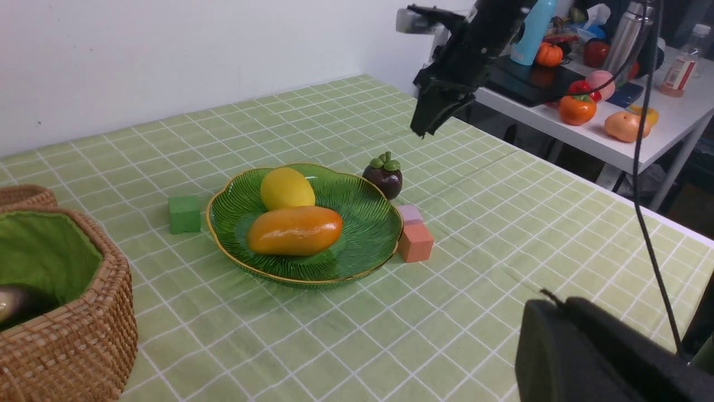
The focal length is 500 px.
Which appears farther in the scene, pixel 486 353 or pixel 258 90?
pixel 258 90

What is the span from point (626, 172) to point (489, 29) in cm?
65.9

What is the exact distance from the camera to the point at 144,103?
2.663 feet

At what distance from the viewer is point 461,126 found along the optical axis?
1006mm

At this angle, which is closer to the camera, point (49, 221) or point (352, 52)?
point (49, 221)

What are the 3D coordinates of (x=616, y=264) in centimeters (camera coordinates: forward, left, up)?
(71.0, -35.8, -8.0)

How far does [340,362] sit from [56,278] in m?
0.284

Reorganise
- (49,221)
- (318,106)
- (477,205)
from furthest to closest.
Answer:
(318,106) > (477,205) > (49,221)

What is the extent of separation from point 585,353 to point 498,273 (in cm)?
58.5

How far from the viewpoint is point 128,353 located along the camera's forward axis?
1.503 feet

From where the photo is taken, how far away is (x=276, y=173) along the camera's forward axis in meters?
0.667

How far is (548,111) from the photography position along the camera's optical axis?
1.143 metres

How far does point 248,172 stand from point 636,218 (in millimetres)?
616

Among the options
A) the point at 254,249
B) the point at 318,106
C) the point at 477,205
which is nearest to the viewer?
the point at 254,249

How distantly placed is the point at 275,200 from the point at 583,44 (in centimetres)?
119.6

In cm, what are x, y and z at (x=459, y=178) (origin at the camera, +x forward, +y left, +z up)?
(83.6, -16.3, 4.8)

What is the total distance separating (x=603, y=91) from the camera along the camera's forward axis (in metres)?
1.175

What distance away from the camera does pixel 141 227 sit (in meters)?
0.625

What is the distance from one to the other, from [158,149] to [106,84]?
119 mm

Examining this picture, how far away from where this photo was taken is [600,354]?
93 mm

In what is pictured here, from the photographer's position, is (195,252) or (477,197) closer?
(195,252)

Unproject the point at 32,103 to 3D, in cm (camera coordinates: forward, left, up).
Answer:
(69.6, 45.1, 14.3)

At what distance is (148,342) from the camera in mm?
501
